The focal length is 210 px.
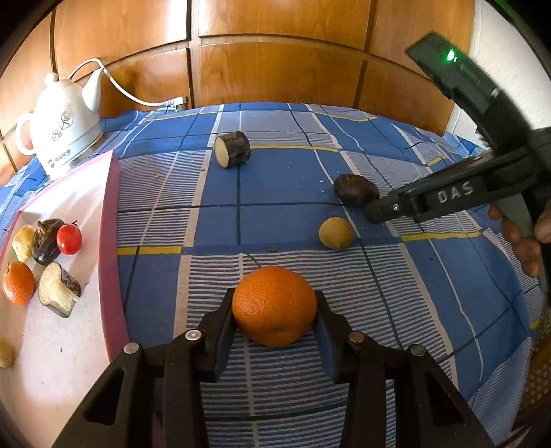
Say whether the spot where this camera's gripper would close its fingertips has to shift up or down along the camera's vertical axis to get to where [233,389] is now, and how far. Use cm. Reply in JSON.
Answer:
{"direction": "down", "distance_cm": 4.2}

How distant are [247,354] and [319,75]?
1.706 ft

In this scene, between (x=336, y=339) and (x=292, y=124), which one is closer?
(x=336, y=339)

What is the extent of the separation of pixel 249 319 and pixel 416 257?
0.496 feet

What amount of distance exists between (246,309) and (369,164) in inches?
9.77

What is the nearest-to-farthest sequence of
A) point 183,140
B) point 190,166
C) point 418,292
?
point 418,292
point 190,166
point 183,140

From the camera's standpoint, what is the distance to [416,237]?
168mm

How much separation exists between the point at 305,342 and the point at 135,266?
12.5cm

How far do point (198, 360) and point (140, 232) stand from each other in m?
0.128

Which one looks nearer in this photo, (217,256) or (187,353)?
(187,353)

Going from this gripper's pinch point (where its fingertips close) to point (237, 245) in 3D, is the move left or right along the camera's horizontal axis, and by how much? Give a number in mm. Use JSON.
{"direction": "left", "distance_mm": 26}

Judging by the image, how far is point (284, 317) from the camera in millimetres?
87

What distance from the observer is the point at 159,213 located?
0.165 meters

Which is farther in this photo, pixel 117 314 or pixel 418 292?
pixel 418 292

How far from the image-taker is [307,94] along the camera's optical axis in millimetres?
402

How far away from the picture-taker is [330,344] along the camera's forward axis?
0.073 m

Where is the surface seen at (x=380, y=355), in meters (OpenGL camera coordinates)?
(0.038, -0.041, -0.061)

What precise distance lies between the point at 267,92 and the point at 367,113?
0.751ft

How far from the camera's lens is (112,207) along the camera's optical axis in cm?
14.7

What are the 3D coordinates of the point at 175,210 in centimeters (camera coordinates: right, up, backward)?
(-8.5, 2.6, -16.8)

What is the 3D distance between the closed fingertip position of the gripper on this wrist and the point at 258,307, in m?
0.044

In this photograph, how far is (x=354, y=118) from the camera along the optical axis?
0.370 m

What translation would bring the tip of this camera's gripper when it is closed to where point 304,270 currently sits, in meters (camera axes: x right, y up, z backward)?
(0.021, 0.015, -0.010)

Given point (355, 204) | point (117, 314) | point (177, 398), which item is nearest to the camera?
point (177, 398)

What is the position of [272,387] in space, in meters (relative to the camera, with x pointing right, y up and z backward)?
(-0.001, -0.076, -0.090)

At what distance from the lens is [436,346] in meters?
0.101

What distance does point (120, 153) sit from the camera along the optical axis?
231 mm
